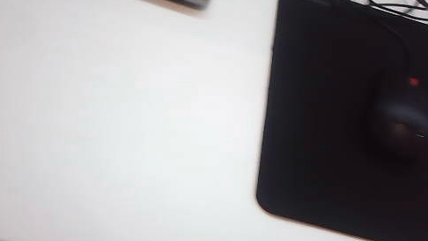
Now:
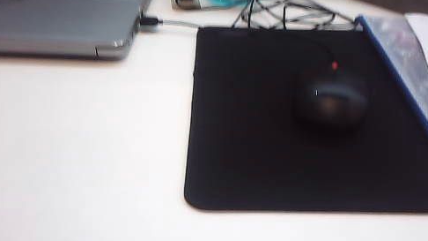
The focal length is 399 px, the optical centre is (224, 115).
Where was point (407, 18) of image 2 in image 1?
out of view
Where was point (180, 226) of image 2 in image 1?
[250, 224]
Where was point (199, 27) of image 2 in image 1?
out of view
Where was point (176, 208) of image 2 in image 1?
[244, 204]
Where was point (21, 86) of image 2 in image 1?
[105, 17]
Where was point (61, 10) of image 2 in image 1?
out of view
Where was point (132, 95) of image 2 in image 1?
[212, 59]
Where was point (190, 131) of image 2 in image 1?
[265, 120]
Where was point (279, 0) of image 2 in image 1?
out of view
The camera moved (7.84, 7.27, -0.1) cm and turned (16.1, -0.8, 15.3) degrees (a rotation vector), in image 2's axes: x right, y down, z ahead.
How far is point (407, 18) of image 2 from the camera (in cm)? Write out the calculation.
In image 1: out of view, so can't triangulate
Depth ~ 48.4 cm
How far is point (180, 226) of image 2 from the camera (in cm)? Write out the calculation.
In image 1: (250, 224)
Lens distortion: small
Corrected for the turn = (250, 224) rotated by (-16.1, 0.8, -15.3) degrees = (307, 343)
Shift in x = 307 - 180 = 127 px
Pixels from centre = 307 - 224 = 83 px
Depth = (focal length * move right - pixels from centre * move ahead) / shift = (399 * 7.84 - 83 * (-0.1)) / 127 = (3128.16 - (-8.3)) / 127 = 3136.46 / 127 = 24.7 cm
